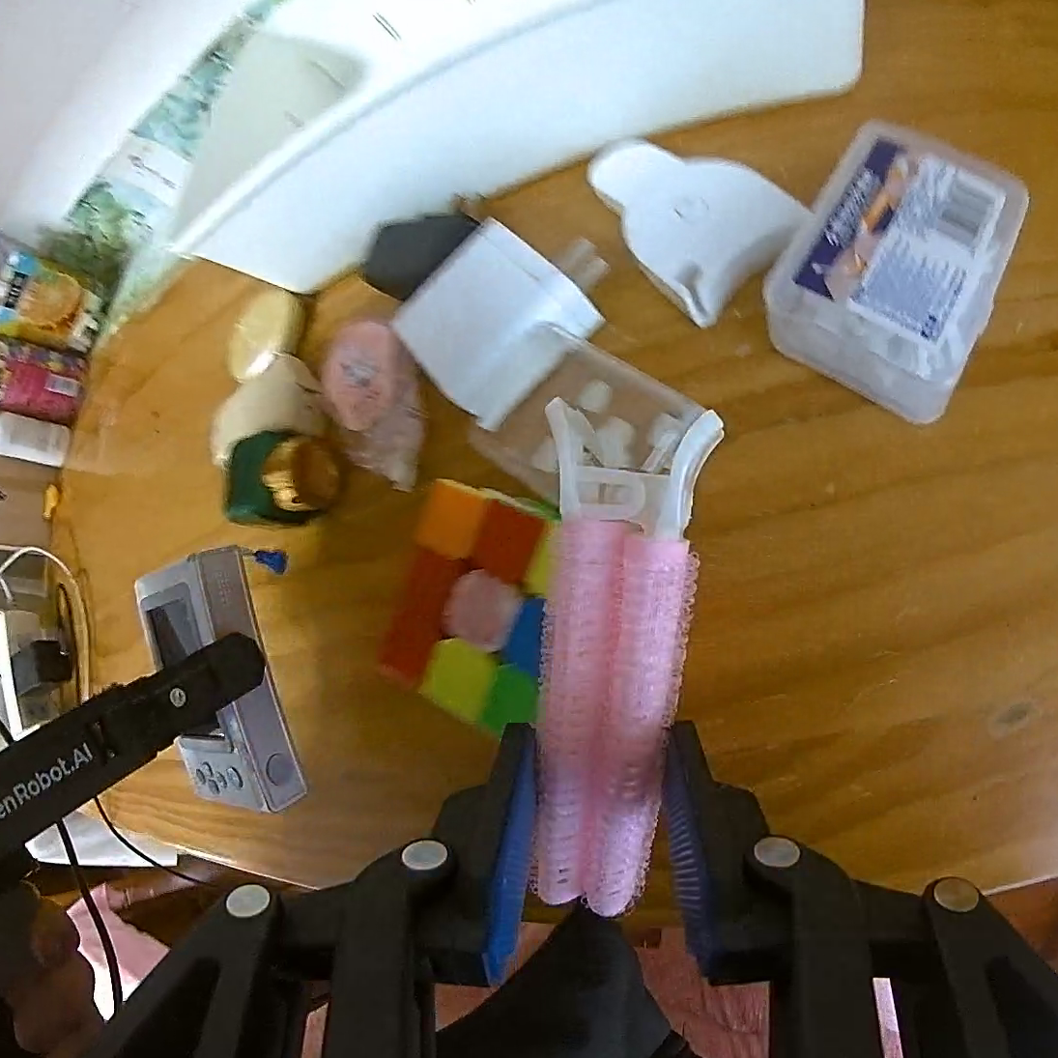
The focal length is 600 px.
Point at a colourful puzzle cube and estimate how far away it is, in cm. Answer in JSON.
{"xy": [466, 638], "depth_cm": 15.2}
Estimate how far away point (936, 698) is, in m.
0.154
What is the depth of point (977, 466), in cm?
15.3
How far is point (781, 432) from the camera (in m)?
0.176
